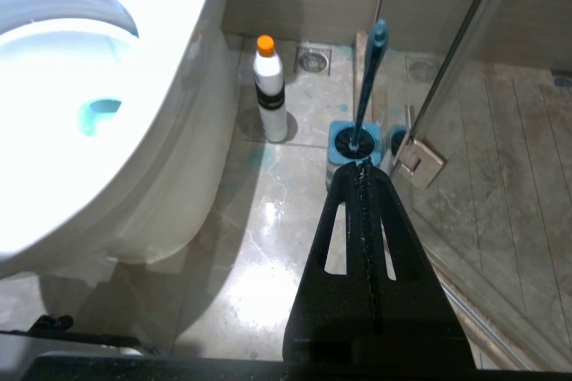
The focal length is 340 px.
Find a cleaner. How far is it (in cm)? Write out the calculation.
Pixel: (269, 80)
Edge pixels: (256, 89), (283, 87)
Size in pixels = sqrt((283 - 256)^2 + (89 - 87)^2) = 27 px
True size: about 5.6 cm
Depth = focal length * true size / size in pixels = 340 * 5.6 / 27 = 70.5 cm
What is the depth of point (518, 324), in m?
0.672
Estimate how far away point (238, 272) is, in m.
0.715
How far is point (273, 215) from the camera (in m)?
0.771
